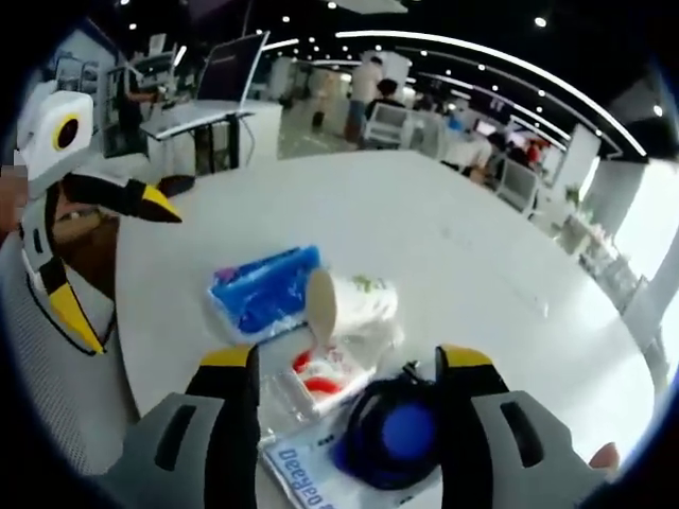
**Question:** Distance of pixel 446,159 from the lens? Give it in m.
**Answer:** 2.035 m.

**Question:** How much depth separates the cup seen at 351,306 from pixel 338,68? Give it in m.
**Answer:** 3.394 m.

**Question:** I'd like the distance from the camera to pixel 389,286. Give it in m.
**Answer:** 0.237 m.

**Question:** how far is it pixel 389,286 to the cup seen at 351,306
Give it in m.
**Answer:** 0.060 m.

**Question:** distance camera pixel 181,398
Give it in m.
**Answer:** 0.051 m.

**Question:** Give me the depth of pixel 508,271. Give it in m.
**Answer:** 0.396 m.

